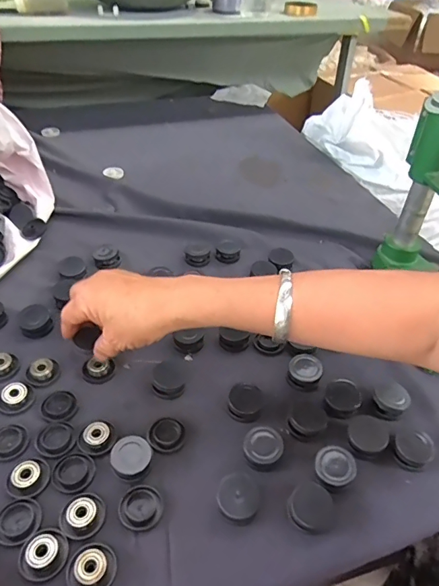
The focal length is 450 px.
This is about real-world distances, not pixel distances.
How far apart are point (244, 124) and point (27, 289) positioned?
2.027ft

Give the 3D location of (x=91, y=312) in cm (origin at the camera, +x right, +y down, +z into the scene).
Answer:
(-10.7, 1.6, 37.4)

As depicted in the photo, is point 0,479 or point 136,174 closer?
point 0,479

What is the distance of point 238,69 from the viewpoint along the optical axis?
1076mm

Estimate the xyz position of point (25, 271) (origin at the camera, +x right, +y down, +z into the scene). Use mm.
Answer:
(-244, -28, 566)

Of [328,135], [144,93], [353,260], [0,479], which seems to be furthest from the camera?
[144,93]

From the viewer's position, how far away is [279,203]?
0.719 m

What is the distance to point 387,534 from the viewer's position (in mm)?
362

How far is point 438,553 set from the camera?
42.9 centimetres

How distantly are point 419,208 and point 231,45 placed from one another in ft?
2.265

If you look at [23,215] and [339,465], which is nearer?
[339,465]

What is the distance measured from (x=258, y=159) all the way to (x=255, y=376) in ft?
1.646

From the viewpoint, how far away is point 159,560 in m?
0.327

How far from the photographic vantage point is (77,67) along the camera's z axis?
978 mm

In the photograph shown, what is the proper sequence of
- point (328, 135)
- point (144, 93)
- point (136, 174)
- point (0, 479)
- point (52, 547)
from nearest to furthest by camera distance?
point (52, 547) → point (0, 479) → point (136, 174) → point (328, 135) → point (144, 93)

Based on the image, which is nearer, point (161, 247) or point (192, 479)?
point (192, 479)

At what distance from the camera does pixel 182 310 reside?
35.6 centimetres

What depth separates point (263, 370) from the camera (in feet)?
1.509

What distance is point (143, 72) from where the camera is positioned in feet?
3.356

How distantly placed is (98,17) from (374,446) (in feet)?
2.946

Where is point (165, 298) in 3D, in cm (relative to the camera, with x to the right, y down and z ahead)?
(-4.3, 0.5, 36.1)

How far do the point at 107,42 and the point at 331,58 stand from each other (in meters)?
1.176

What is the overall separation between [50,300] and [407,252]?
439 mm
